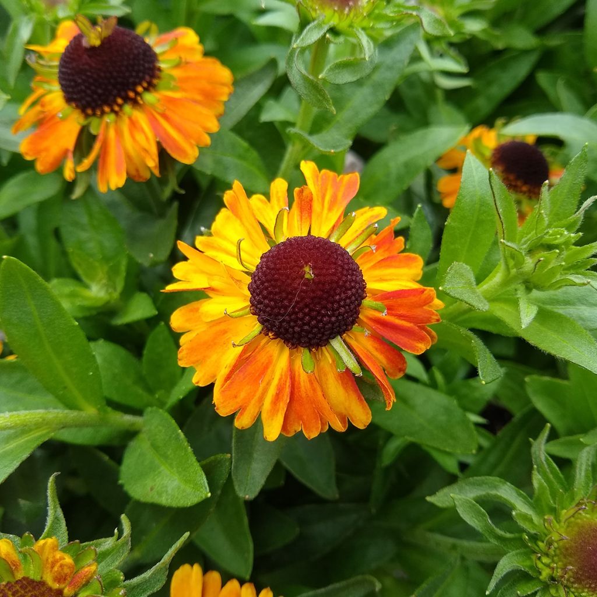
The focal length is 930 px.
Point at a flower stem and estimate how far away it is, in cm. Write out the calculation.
Location: (304, 112)
Endpoints: (284, 179), (324, 35)
Size in the image = sqrt((324 - 284)**2 + (179 - 35)**2) = 149 px
Physical size ~ 3.8 cm
Depth = focal length * physical size / size in the image = 930 * 3.8 / 149 = 23.7 cm
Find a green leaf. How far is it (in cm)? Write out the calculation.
Location: (469, 221)
Endpoints: (441, 279), (480, 162)
Size in the image = sqrt((480 - 441)**2 + (279 - 162)**2) = 123 px
Physical size ~ 2.8 cm
Depth = focal length * physical size / size in the image = 930 * 2.8 / 123 = 21.2 cm
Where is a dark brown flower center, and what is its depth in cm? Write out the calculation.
Location: (306, 292)
Endpoints: (250, 306), (362, 276)
Size in the image = sqrt((362 - 250)**2 + (306 - 276)**2) = 116 px
Physical size ~ 2.3 cm
Depth = focal length * physical size / size in the image = 930 * 2.3 / 116 = 18.4 cm
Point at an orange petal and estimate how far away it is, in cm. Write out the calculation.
Location: (306, 403)
Endpoints: (292, 351), (315, 434)
Size in the image = sqrt((315 - 292)**2 + (434 - 351)**2) = 86 px
Physical size ~ 1.8 cm
Depth = focal length * physical size / size in the image = 930 * 1.8 / 86 = 19.5 cm
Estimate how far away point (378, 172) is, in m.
0.258
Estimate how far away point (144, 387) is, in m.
0.234
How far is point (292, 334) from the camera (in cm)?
18.9
